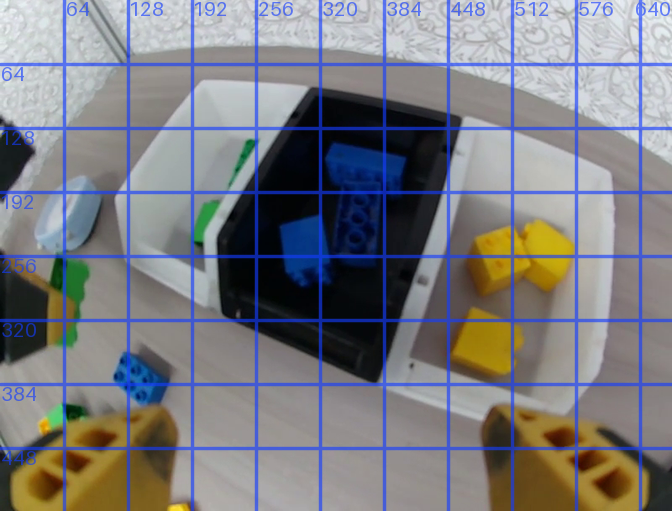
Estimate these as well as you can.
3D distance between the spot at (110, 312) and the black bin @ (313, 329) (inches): 9
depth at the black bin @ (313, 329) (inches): 8
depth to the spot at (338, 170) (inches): 11
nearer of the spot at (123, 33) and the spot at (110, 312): spot at (110, 312)
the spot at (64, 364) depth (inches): 11
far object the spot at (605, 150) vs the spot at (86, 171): spot at (86, 171)
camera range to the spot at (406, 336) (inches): 7
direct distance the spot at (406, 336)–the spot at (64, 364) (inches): 14
